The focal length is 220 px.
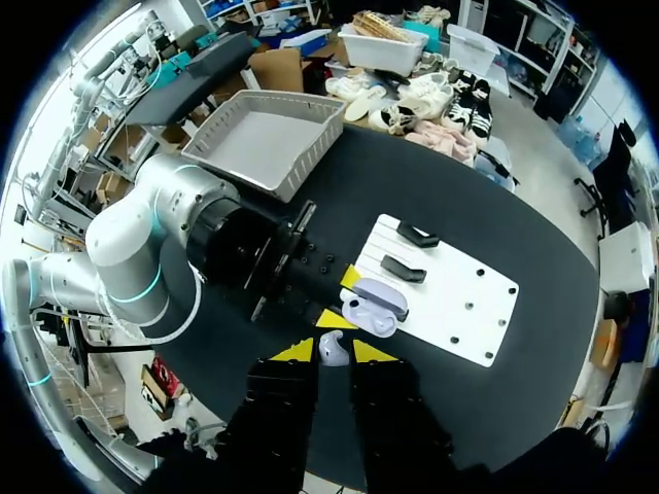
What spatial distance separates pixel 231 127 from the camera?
477 millimetres

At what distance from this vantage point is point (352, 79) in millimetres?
715

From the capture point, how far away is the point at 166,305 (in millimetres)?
259

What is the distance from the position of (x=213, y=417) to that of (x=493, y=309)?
1.67 metres

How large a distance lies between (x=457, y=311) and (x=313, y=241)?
270 millimetres

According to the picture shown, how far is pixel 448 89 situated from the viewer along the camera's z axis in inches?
25.05

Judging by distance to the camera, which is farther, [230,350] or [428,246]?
[230,350]

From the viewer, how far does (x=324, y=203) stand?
38.8 cm

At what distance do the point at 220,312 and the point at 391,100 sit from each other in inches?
35.84

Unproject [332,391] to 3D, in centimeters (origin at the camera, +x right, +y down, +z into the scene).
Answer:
(-0.3, 21.9, 30.9)

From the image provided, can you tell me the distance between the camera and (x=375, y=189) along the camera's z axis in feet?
1.25

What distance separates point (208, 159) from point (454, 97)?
982mm

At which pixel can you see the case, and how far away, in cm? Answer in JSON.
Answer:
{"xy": [376, 305], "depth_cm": 17.6}

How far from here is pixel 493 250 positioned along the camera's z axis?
321mm

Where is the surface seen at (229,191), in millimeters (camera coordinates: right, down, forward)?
(-121, -77, 222)

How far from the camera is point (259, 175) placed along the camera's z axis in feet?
1.40

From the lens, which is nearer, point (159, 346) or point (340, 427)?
point (340, 427)

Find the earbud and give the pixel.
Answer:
(332, 355)

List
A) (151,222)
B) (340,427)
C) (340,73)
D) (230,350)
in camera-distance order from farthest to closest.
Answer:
(340,73)
(230,350)
(340,427)
(151,222)
